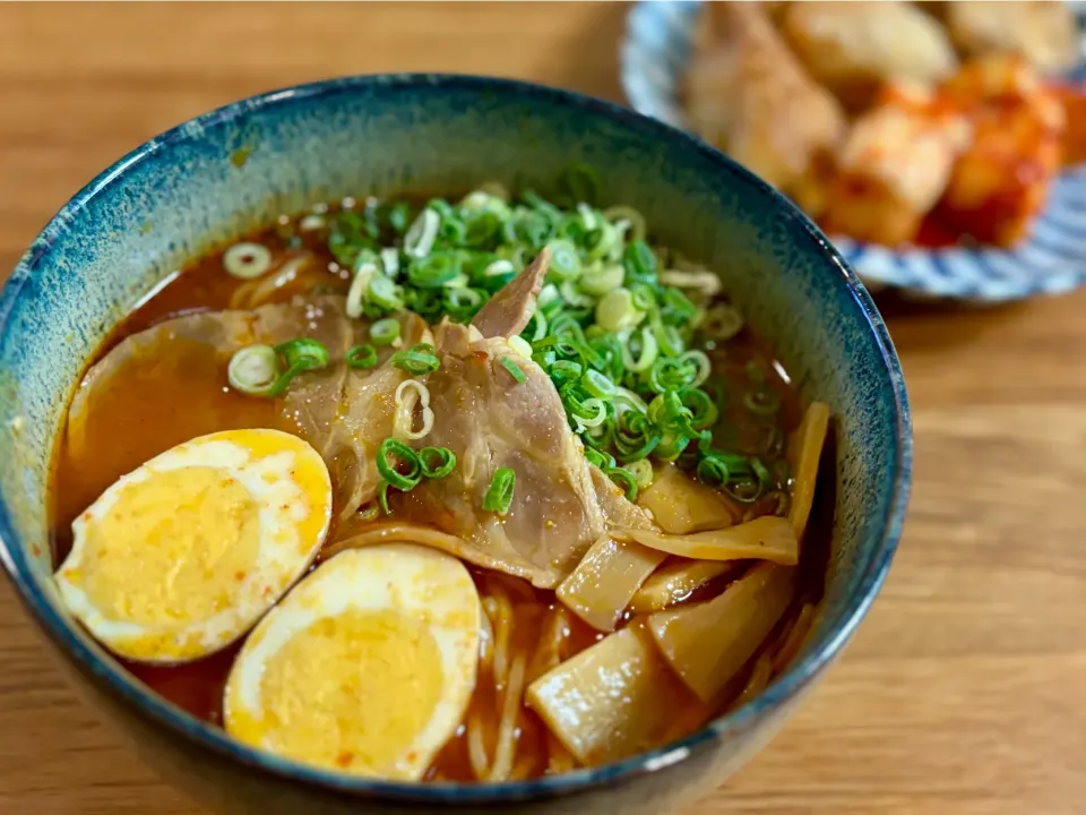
- would the halved soft-boiled egg at (196, 543) be more than 3.3 inches across
(A) Yes
(B) No
- (B)
- Please, the length of the halved soft-boiled egg at (196, 543)?
(A) 1.3 inches
(B) 2.1 inches
- (B)
- Range to the sliced pork chashu at (511, 444)?
(A) 22.5 inches
(B) 12.1 inches
- (B)
- Need depth of the halved soft-boiled egg at (196, 543) from the camera.
(A) 33.0 inches
(B) 56.6 inches
(C) 19.2 inches
(D) 11.2 inches
- (D)
